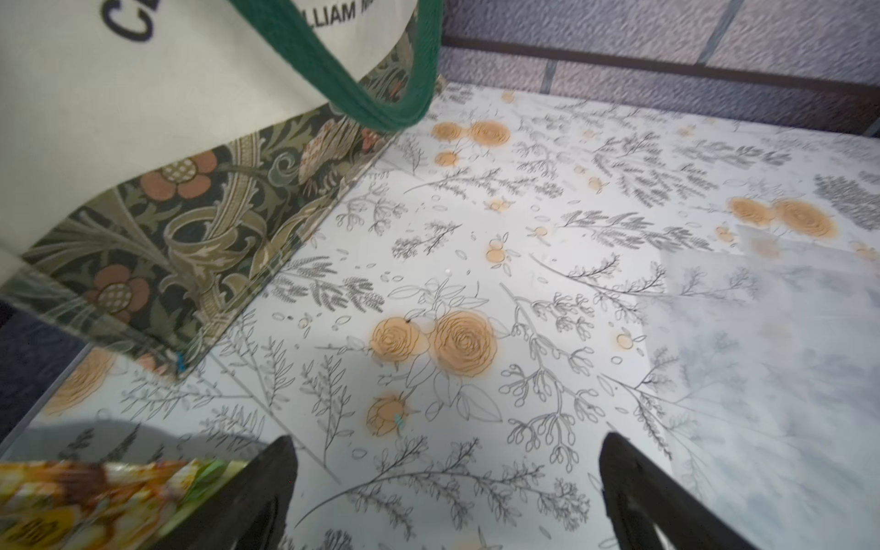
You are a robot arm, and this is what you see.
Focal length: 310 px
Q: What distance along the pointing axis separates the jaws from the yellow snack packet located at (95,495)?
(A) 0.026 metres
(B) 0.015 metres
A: B
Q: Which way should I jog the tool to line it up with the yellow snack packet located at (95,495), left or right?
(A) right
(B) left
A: B
